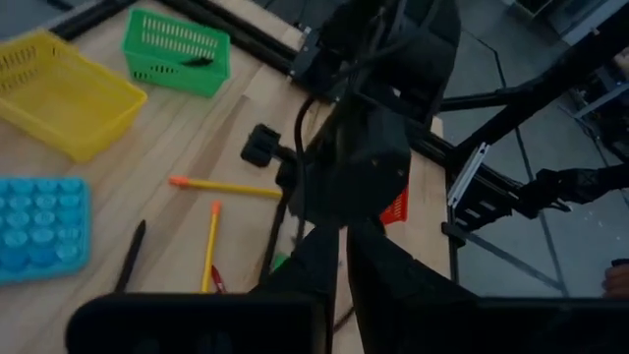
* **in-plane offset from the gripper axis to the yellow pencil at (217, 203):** left 14.7 centimeters, down 12.4 centimeters
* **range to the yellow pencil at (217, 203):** 43.7 centimeters
